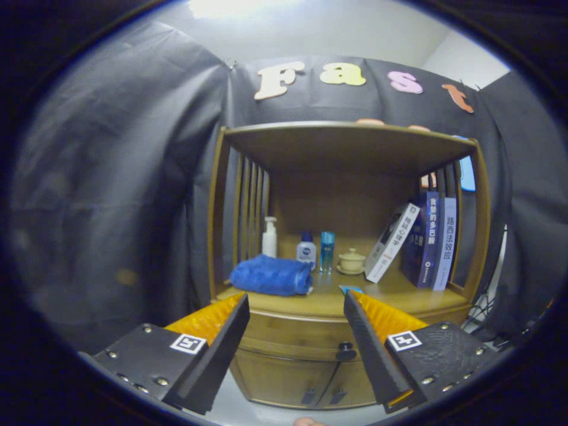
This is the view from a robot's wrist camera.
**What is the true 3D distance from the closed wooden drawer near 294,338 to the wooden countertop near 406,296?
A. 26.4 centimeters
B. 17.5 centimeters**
A

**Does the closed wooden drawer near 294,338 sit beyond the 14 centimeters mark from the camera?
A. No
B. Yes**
B

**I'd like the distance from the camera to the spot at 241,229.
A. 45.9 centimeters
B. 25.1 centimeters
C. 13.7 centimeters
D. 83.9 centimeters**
A

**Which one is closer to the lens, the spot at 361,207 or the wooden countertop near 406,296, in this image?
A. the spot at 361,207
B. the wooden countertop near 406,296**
B

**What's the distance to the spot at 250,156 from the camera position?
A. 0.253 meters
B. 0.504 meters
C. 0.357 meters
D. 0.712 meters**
B

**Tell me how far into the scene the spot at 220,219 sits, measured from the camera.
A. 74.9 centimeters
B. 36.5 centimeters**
B

